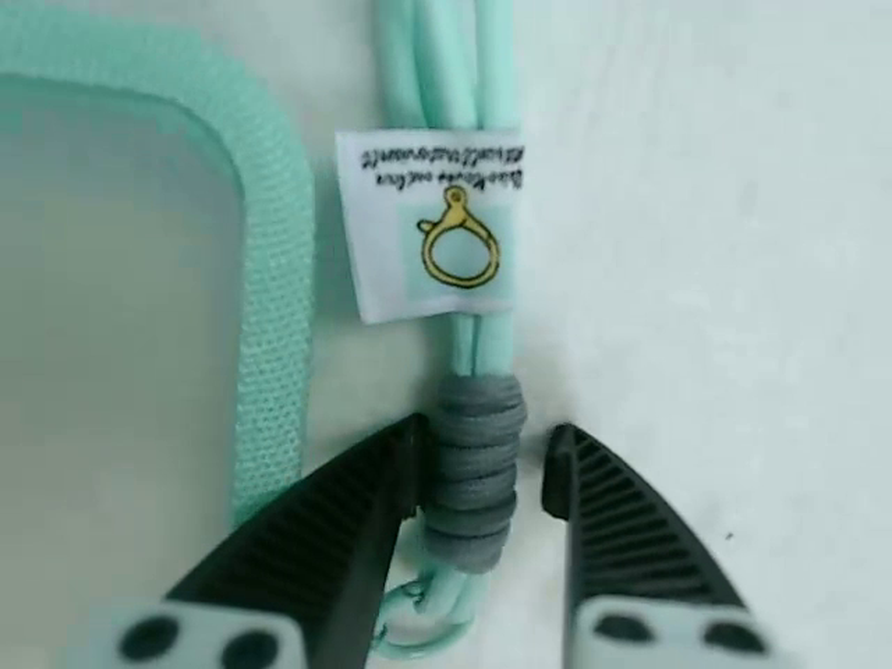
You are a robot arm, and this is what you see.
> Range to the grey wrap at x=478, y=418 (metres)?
0.117 m
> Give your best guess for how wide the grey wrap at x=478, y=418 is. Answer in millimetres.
16 mm
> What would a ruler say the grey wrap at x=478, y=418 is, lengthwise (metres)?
0.037 m
